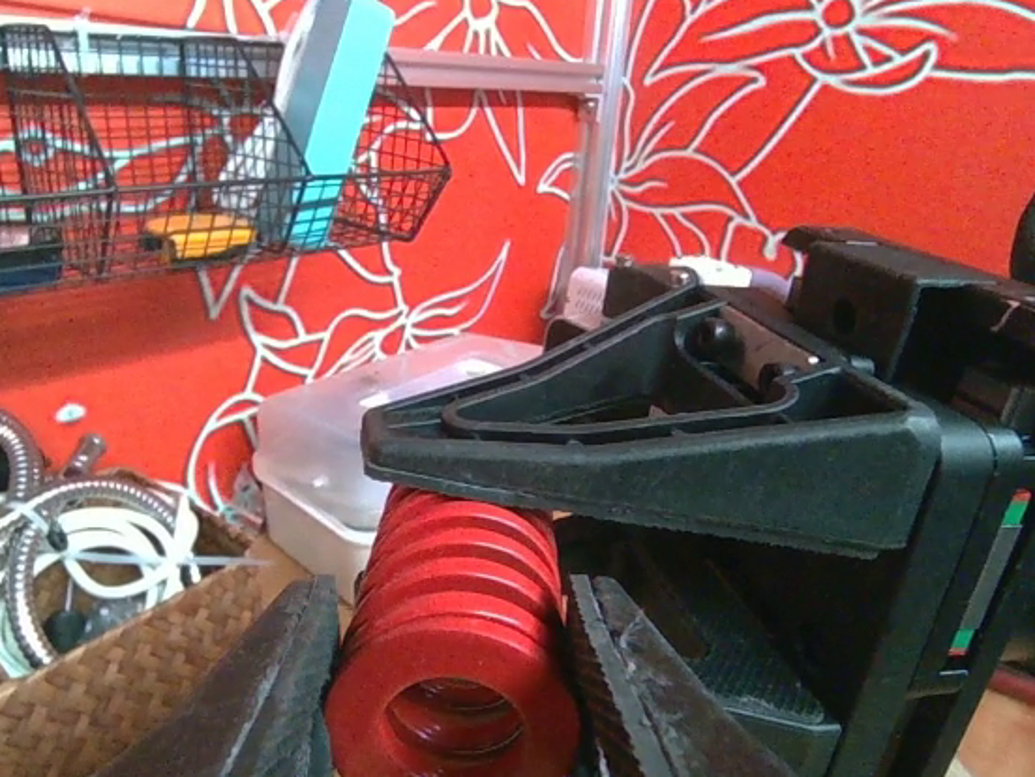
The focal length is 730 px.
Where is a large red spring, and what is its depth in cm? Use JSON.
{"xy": [449, 702], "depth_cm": 9.1}
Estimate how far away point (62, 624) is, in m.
0.429
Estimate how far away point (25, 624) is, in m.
0.383
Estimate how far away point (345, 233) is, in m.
0.520
